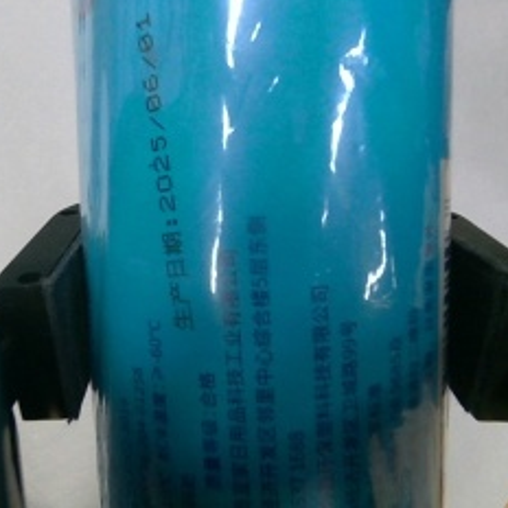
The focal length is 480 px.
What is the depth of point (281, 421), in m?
0.07
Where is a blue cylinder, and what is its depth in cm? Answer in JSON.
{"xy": [263, 86], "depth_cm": 6.0}
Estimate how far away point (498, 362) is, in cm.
7.9
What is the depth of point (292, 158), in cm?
6.1
